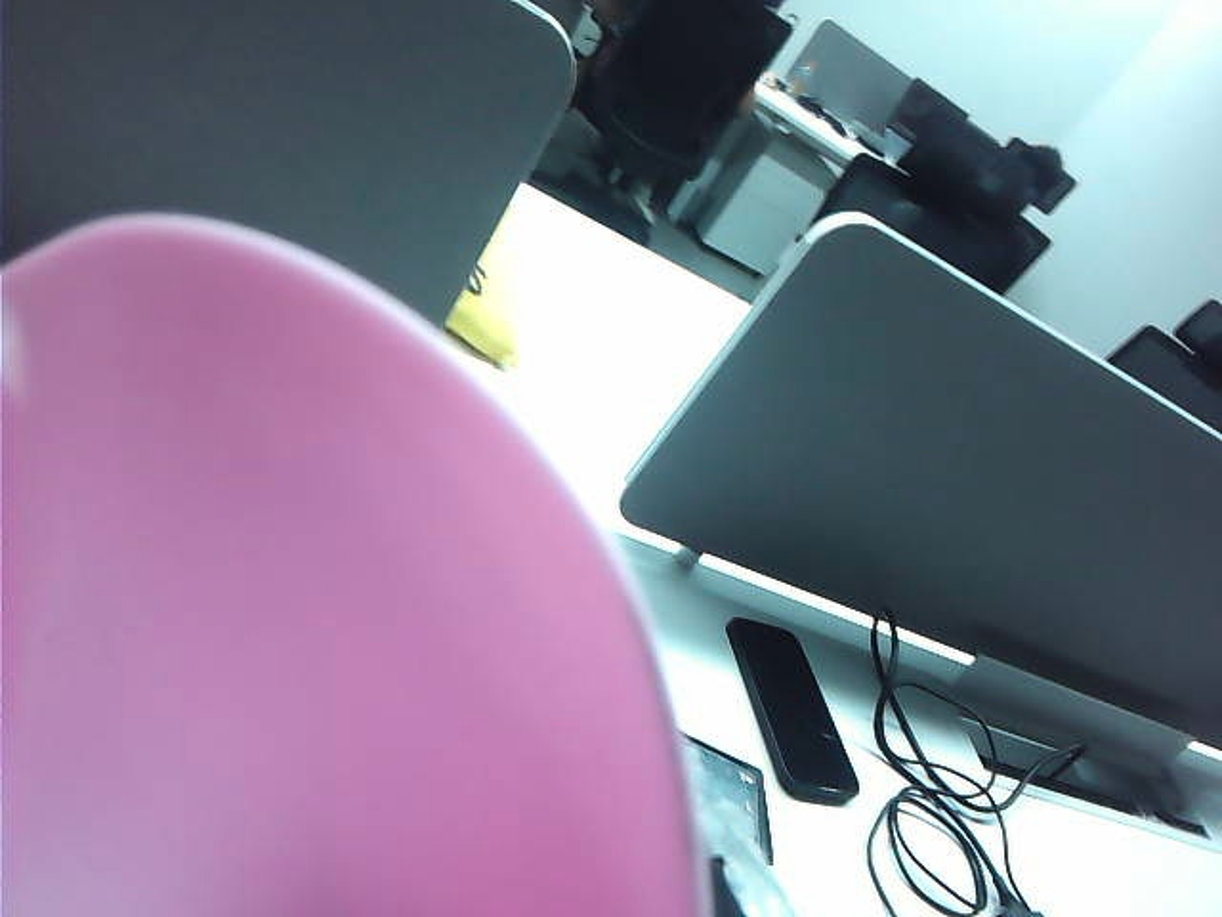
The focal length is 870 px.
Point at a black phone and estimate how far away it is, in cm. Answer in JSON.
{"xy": [787, 711], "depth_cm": 70.8}
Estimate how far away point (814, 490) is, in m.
0.750
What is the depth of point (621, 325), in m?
1.124
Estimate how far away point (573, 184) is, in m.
3.074
